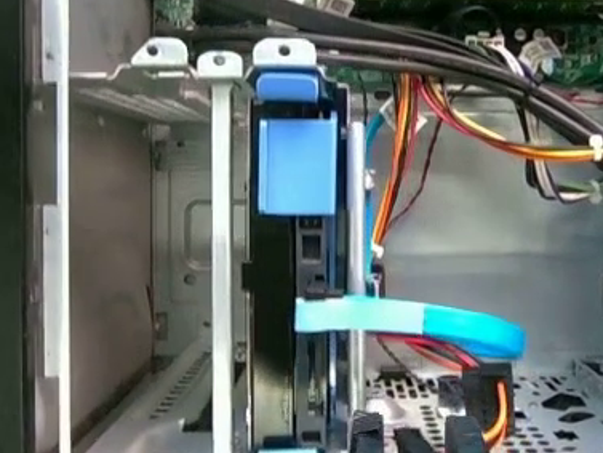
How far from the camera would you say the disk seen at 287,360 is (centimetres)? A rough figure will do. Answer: 19 cm
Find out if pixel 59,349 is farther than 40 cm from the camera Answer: No
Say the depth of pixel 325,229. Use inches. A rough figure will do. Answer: 7 in
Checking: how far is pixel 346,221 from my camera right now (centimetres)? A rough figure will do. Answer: 19 cm
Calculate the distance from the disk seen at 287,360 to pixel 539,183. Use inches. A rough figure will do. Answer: 6 in
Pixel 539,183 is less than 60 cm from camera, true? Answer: Yes
